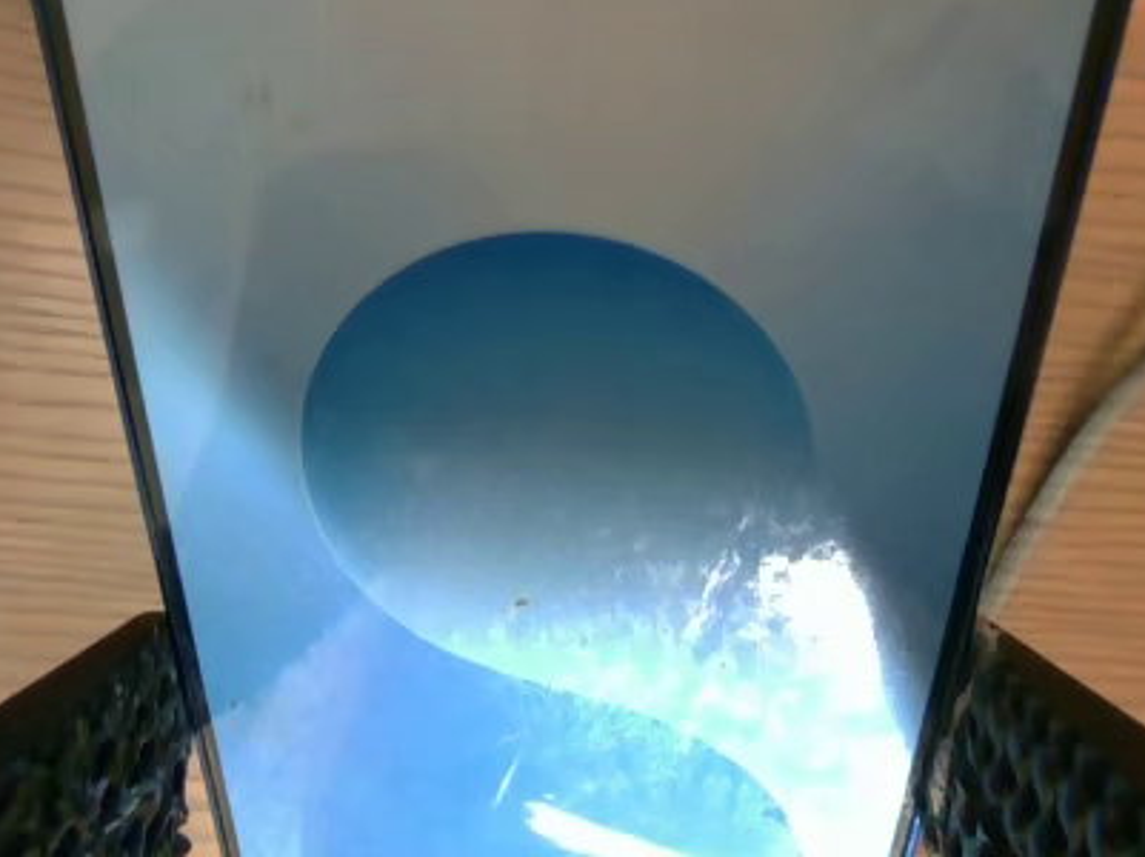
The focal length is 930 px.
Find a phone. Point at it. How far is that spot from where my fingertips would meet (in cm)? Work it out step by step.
Where the fingertips would meet: at (564, 671), depth ≈ 9.5 cm
Phone: at (581, 124), depth ≈ 6.5 cm
Ahead = object depth - fingertip depth = 6.5 - 9.5 = -3.0 cm
Right of the fingertips ≈ 0.1 cm
Down from the fingertips ≈ -4.9 cm
Distance = √(ahead² + right² + down²) = √((-3.0)² + 0.1² + (-4.9)²) = 5.7 cm
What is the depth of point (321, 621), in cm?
8.4
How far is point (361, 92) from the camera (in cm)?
6.4
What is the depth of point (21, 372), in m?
0.142
